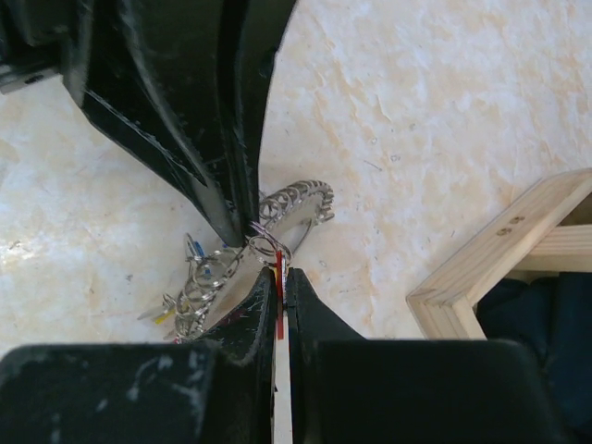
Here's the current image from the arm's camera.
Estimate the depth separation of the spot at (116,237) relative to the spot at (203,111).
=> 12.4 centimetres
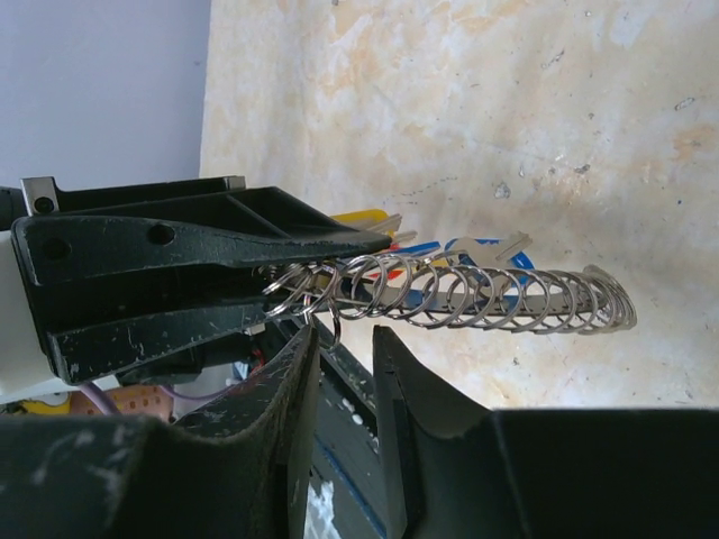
Estimate the depth separation of the spot at (487,382) relative to the spot at (289,485).
=> 16.9 centimetres
